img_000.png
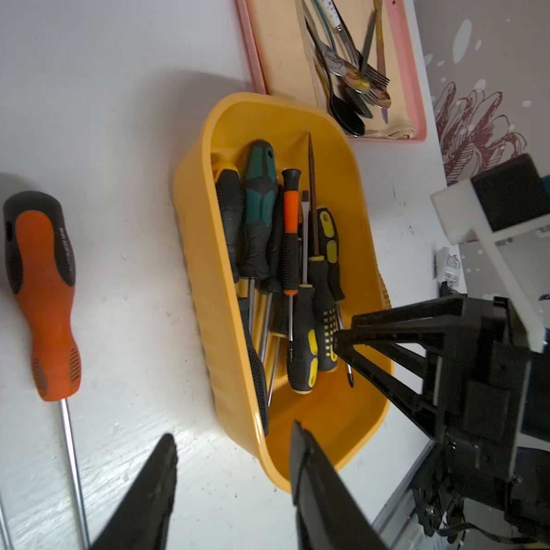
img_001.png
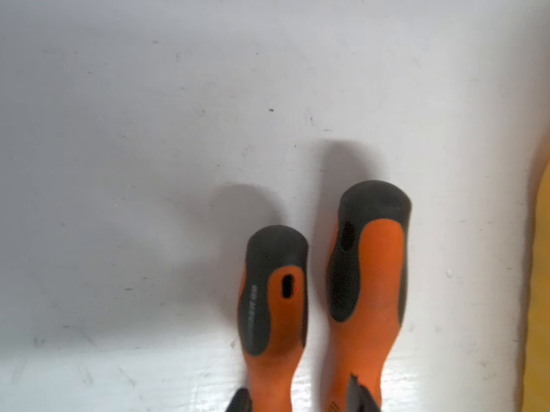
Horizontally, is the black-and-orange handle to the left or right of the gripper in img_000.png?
Left
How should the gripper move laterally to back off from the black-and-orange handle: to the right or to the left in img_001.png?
Left
